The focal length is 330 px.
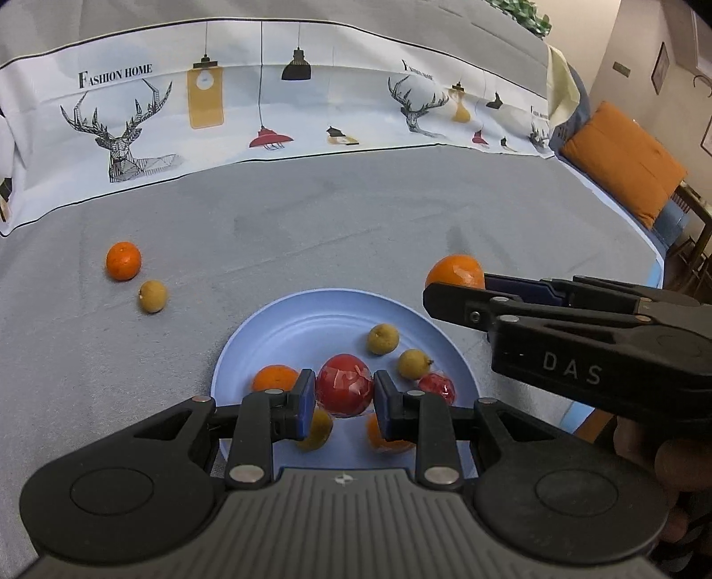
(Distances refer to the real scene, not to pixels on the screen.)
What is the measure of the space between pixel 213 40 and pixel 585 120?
152.6 cm

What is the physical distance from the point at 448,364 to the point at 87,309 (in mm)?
327

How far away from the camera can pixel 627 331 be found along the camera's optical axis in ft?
0.26

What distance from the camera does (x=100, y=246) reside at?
11.25 inches

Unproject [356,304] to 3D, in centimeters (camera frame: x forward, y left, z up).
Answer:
(28.8, -0.8, -0.6)

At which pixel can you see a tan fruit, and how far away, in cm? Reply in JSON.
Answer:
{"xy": [152, 296], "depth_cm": 24.8}

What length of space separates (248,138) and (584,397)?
1.883ft

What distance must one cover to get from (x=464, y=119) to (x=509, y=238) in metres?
0.47

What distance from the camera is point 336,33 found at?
47.1 cm

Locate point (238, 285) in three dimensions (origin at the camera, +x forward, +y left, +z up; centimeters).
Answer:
(30.2, 10.2, 1.1)

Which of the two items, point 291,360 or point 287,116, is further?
point 287,116

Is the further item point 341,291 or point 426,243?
point 426,243

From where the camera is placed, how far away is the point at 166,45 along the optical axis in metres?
0.35

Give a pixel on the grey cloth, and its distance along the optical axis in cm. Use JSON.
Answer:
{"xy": [312, 232], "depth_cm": 37.3}

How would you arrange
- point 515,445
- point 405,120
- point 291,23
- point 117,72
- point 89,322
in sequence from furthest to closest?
point 405,120
point 291,23
point 117,72
point 89,322
point 515,445

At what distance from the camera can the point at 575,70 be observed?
894mm

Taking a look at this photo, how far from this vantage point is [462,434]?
0.306ft

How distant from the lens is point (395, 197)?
466 millimetres

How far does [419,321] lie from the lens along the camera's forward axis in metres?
0.28
